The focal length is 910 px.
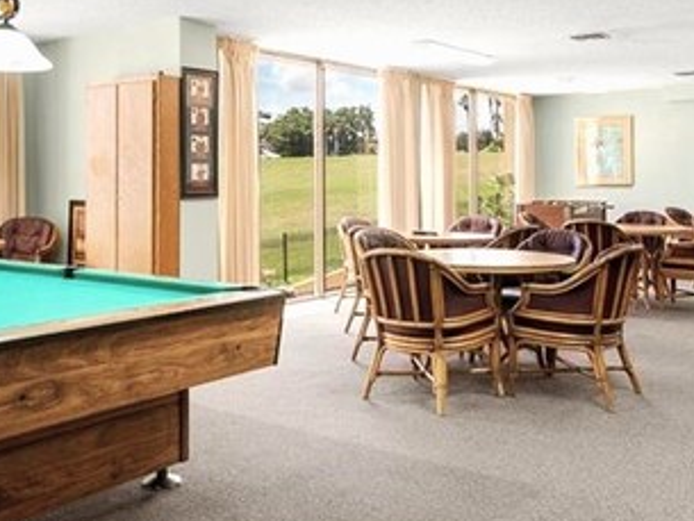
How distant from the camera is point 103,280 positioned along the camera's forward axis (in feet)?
12.4

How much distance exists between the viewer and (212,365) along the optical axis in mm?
3096

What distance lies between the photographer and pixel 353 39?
874 cm

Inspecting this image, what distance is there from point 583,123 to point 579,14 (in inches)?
270

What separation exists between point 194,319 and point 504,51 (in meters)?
7.35

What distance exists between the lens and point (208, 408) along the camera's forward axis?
491cm

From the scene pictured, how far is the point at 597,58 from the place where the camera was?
10.3m

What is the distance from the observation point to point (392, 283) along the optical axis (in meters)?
5.12

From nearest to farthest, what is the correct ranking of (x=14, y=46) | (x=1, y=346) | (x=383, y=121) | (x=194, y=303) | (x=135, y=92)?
(x=1, y=346)
(x=194, y=303)
(x=14, y=46)
(x=135, y=92)
(x=383, y=121)

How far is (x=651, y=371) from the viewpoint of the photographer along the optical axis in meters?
6.12

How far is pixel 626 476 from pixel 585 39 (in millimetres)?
6009

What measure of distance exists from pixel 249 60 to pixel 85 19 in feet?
5.93

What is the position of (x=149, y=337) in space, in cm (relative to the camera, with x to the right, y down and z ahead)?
(-62, 24, 282)

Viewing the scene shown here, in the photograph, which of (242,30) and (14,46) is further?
(242,30)

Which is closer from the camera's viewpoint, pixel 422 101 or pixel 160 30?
pixel 160 30

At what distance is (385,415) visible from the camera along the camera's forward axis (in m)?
4.84

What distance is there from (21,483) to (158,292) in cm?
90

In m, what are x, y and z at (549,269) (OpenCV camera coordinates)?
(1.13, 0.06, 5.32)

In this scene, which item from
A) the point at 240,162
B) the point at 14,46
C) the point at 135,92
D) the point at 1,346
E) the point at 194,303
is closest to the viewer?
the point at 1,346

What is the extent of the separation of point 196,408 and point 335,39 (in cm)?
480

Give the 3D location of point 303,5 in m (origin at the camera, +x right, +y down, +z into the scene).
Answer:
(-0.34, -1.92, 7.07)

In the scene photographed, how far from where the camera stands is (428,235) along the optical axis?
8.77 metres

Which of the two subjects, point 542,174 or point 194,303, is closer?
point 194,303
